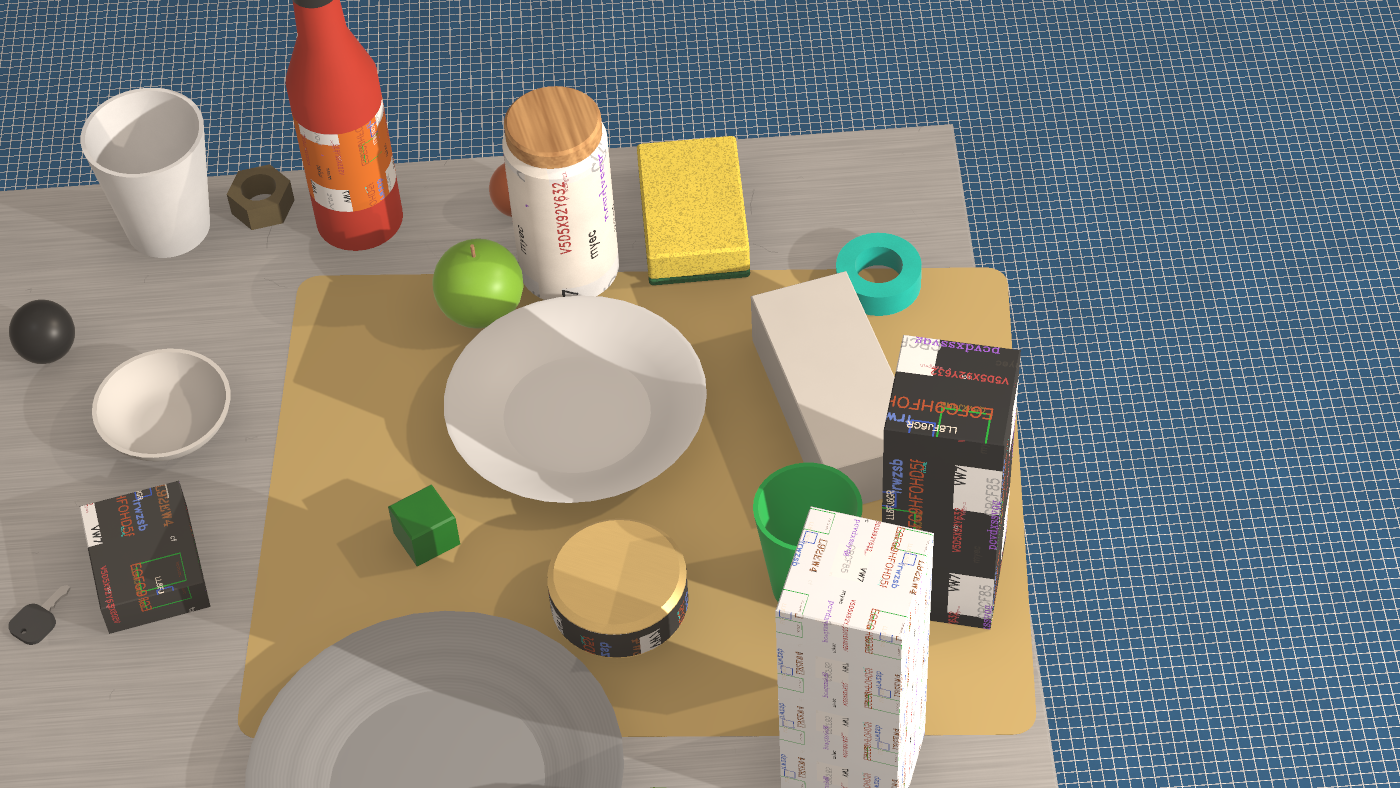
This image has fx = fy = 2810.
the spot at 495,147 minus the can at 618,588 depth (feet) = 4.8
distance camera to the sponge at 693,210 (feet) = 6.2
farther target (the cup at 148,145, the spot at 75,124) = spot at 75,124
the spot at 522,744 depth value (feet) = 5.5
